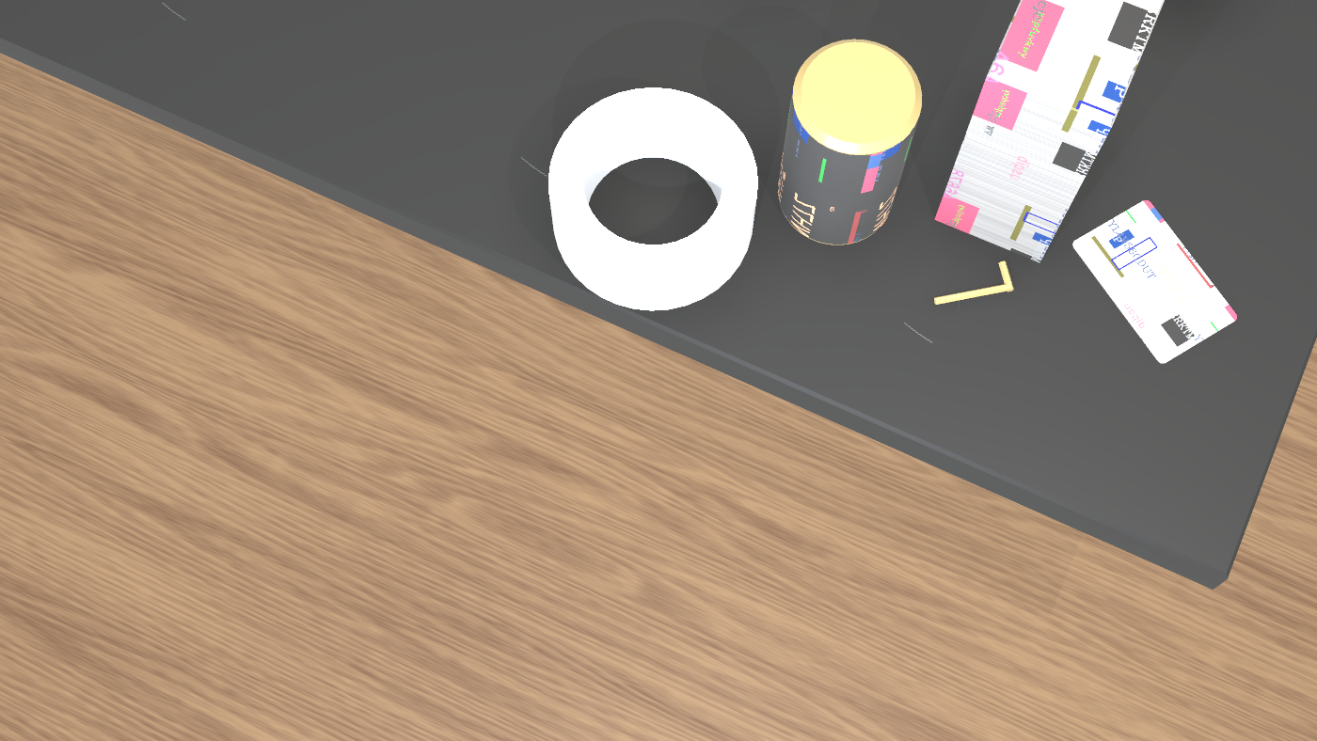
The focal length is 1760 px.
Prompt: What's the z-distance of the hex key at column 980, row 291 from the camera?
[A] 38.8 inches [B] 54.7 inches
Response: A

Prompt: What's the z-distance of the box at column 1044, row 118 from the camera?
[A] 33.8 inches [B] 15.5 inches
Response: A

Prompt: What's the z-distance of the surface at column 604, row 125 from the camera?
[A] 65.4 inches [B] 38.2 inches [C] 111.9 inches [D] 191.6 inches
Response: B

Prompt: What's the z-distance of the can at column 847, row 140 from the camera?
[A] 34.9 inches [B] 72.3 inches
Response: A

